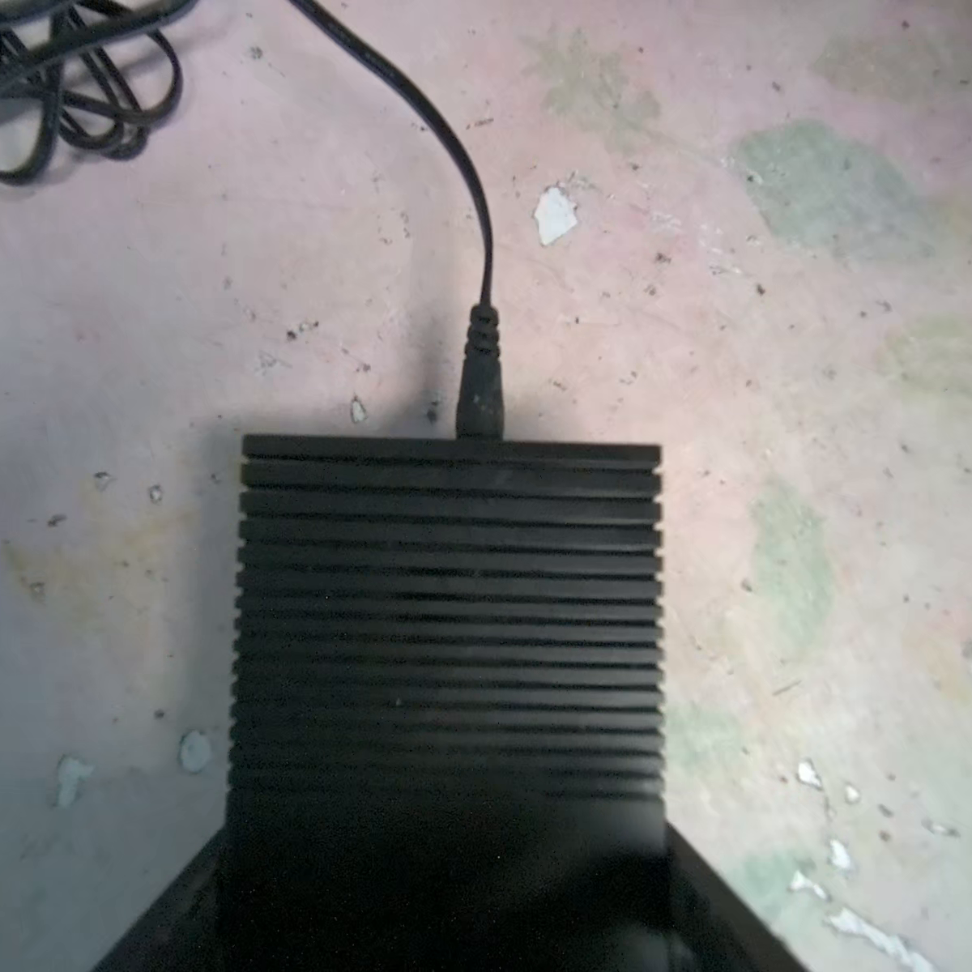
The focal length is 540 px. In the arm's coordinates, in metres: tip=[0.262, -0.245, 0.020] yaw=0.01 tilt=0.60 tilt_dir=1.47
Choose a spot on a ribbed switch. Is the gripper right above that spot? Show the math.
Ribbed switch: pixel (445, 606)
Where the gripper would land: (434, 847)
Error right in the image ≈ 0.000 m
Error up in the image ≈ 0.039 m
Image right, in the arm's axes = (cos(yaw), sin(yaw)) = (cos(0.01), sin(0.01)) = (1.000, 0.010)
Image up, in the arm's axes = (-sin(yaw), cos(yaw)) = (-0.010, 1.000)
Move = error right · image right + error up · image up = 0.000 · (1.000, 0.010) + 0.039 · (-0.010, 1.000) = (0.000, 0.039) m
New position = tip + move = (0.262, -0.245) + (0.000, 0.039) = (0.262, -0.206) m
Length of the move = √(0.000² + 0.039²) = 0.039 m
Lined up (within 0.02 m)? 0.039 ≥ 0.02, so no
